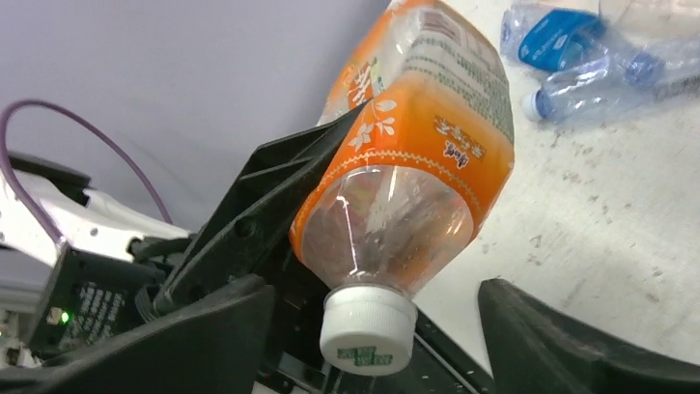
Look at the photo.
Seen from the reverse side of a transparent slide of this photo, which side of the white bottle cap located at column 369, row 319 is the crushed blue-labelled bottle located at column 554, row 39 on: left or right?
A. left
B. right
A
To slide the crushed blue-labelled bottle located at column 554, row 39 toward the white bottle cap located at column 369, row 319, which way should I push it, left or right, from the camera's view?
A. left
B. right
A
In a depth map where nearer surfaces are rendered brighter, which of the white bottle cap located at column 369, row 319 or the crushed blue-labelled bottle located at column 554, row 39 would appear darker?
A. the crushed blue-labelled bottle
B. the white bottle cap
A
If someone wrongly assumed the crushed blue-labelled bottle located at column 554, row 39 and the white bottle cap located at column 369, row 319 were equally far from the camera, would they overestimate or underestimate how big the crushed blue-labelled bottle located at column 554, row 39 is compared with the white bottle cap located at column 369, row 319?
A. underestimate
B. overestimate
A
